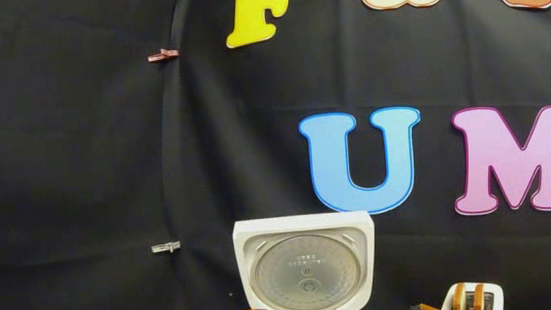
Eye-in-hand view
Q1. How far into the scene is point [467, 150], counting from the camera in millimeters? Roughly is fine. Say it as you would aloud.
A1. Six hundred sixty-one millimetres

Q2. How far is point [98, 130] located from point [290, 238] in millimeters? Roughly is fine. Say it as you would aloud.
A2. Seven hundred fifteen millimetres

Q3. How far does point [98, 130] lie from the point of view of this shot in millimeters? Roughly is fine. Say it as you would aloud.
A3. Eight hundred fifty-five millimetres

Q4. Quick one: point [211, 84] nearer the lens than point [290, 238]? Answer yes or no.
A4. No

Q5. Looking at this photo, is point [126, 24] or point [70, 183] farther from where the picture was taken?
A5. Point [126, 24]

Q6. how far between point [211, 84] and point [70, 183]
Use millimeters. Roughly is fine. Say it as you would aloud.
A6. Five hundred seventy millimetres

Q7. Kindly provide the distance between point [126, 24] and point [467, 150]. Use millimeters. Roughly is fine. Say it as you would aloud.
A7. One thousand one hundred fifty-seven millimetres

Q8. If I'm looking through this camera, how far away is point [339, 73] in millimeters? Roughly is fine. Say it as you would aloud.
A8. Eight hundred nineteen millimetres

